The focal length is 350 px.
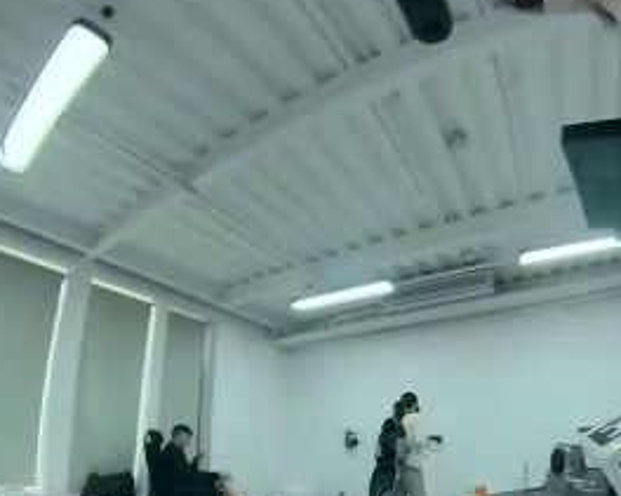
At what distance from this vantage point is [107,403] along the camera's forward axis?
10.061 ft

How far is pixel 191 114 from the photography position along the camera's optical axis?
227.6 centimetres

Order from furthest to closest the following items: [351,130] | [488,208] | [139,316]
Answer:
1. [139,316]
2. [488,208]
3. [351,130]

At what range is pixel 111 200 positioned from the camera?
2966 millimetres

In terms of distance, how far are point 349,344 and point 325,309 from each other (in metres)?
0.614

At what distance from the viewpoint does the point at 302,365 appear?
514.4 cm

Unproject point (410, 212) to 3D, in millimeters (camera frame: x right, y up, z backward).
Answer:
(895, 334, -3210)

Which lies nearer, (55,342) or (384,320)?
(55,342)

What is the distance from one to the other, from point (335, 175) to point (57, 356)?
3.034 meters

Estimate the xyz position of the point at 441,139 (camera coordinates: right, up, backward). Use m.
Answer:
(0.902, 0.778, -2.465)

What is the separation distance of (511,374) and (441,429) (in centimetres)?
107.2

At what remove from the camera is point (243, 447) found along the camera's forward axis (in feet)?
13.502

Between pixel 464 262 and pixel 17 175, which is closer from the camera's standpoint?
pixel 17 175

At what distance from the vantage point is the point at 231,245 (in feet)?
11.965

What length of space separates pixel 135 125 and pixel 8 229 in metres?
1.845

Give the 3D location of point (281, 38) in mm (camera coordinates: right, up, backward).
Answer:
(-148, 1145, -1881)

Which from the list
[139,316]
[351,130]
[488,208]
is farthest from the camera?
[139,316]

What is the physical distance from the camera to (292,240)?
360.8 cm

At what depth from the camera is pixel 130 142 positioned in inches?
95.23

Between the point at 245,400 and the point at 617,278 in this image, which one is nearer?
the point at 617,278

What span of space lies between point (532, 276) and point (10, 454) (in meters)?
5.814

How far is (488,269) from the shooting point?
11.746 ft

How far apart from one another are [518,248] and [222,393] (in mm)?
3889
